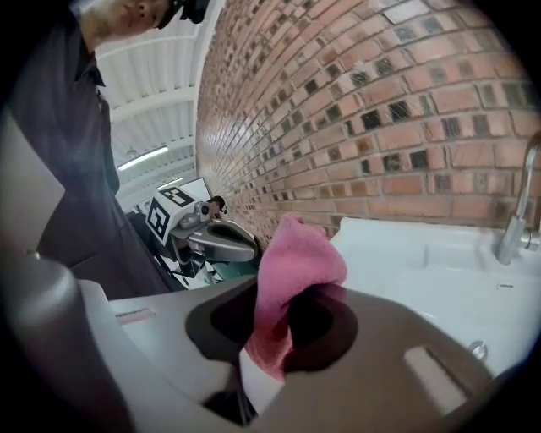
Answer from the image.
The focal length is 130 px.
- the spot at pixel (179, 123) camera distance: 222.9 centimetres
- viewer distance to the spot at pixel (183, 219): 17.7 centimetres
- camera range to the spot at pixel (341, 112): 28.9 centimetres
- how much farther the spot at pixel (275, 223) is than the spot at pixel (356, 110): 65.2 centimetres
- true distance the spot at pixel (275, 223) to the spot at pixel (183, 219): 75.3 centimetres
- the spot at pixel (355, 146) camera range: 31.0 centimetres
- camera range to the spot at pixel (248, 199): 114.8 centimetres
